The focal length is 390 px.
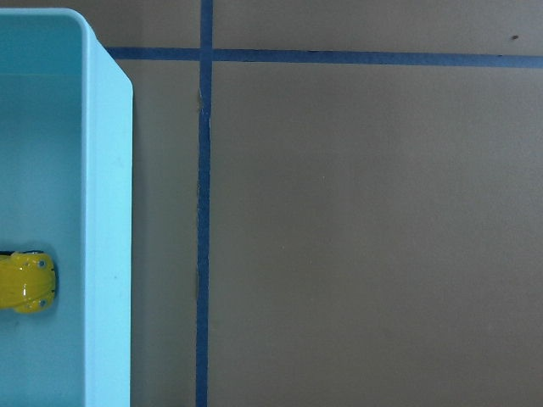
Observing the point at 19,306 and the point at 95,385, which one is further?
the point at 19,306

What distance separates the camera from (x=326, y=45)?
33.3 cm

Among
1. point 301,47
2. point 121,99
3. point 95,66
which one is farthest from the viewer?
point 301,47

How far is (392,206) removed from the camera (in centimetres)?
33.8

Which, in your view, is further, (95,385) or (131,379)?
(131,379)

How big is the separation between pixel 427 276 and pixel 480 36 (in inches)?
8.31

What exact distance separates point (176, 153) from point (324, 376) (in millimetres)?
231

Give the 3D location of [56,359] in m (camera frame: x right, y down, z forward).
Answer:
(-0.185, 0.135, 0.336)

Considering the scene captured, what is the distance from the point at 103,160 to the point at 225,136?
0.105m

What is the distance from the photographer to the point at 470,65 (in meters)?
0.334

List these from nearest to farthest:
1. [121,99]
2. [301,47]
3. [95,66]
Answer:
[95,66] → [121,99] → [301,47]

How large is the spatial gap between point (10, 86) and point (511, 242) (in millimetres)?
446

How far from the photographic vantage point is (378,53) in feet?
1.094

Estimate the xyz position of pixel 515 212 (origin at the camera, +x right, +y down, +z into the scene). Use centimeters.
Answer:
(21.0, 0.9, 33.9)

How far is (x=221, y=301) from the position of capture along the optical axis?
33.9 cm

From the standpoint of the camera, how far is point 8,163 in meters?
0.330

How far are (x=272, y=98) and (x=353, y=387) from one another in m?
0.259

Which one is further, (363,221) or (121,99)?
(363,221)

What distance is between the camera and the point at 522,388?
34.3 centimetres

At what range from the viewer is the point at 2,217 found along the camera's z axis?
332mm

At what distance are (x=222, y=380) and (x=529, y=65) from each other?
0.379 m

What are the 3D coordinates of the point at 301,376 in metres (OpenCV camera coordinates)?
(0.025, 0.152, 0.341)

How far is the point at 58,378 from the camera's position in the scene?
33.6 cm
